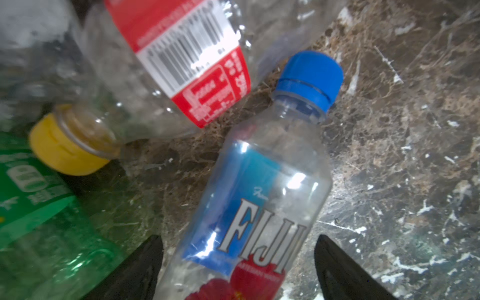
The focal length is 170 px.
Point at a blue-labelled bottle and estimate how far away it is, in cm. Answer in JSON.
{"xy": [269, 186], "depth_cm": 7.0}
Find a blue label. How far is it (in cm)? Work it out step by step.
Position in the image: (240, 184)
Opposite edges: (205, 266), (255, 150)
Span in the image = sqrt((255 - 205)**2 + (266 - 150)**2) = 126 px
Physical span ~ 5.1 cm
Distance from the camera = focal length * physical span / span in the image = 170 * 5.1 / 126 = 6.9 cm
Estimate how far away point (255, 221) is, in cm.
7.0
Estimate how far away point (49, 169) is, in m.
0.095
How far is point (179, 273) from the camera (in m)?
0.075
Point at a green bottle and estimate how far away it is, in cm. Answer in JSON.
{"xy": [57, 258], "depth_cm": 8.6}
